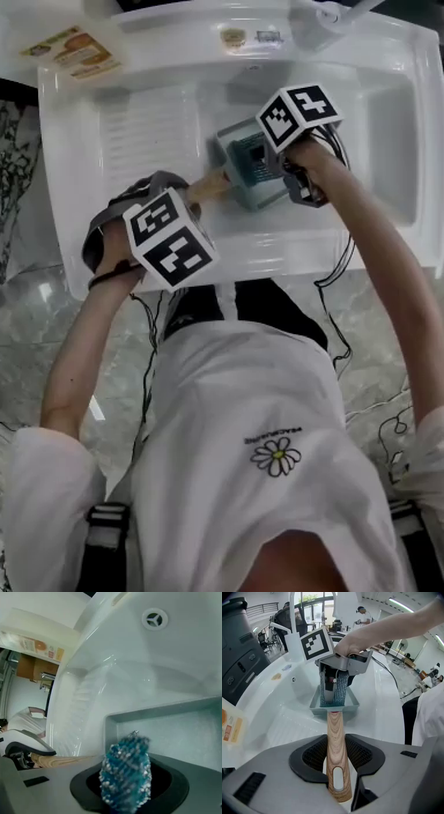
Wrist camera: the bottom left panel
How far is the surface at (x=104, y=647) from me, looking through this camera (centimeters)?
~14.2 cm
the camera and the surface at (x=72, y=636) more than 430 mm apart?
no
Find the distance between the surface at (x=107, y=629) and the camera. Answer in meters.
~0.104 m
